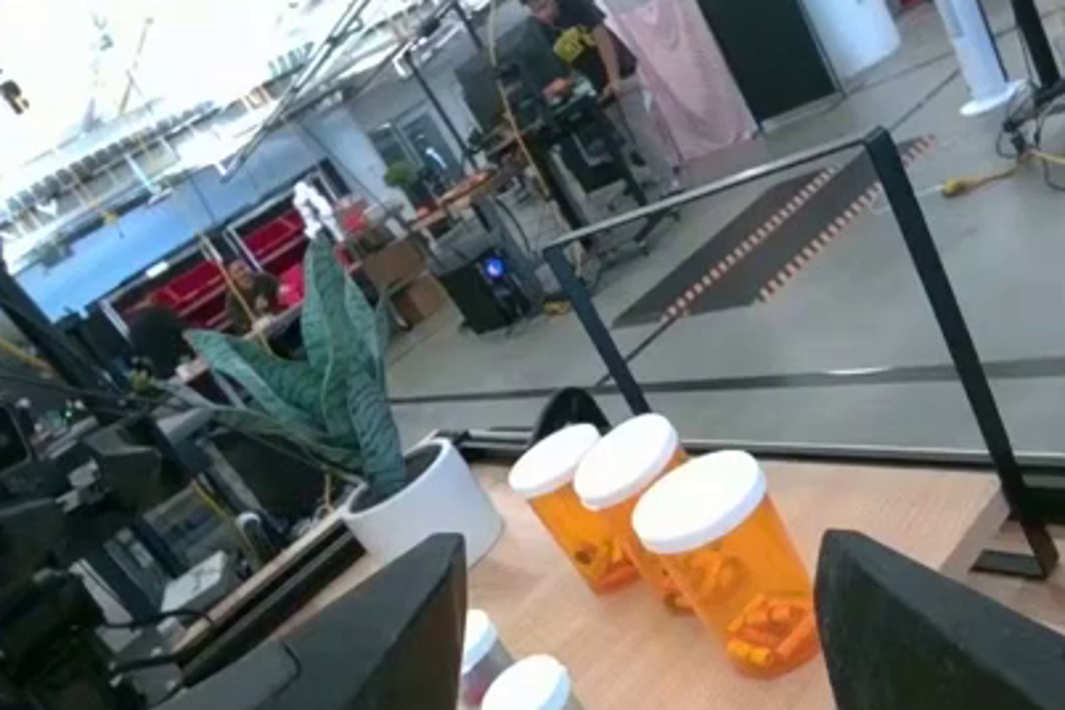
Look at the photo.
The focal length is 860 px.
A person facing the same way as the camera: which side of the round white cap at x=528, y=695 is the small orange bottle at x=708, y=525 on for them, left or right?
right
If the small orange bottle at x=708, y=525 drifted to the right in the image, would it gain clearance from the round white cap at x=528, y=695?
yes
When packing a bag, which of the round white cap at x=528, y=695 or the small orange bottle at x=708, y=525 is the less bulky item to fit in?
the round white cap
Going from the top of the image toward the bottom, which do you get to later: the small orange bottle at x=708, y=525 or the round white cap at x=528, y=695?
the round white cap
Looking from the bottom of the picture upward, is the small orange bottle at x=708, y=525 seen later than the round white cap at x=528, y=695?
yes
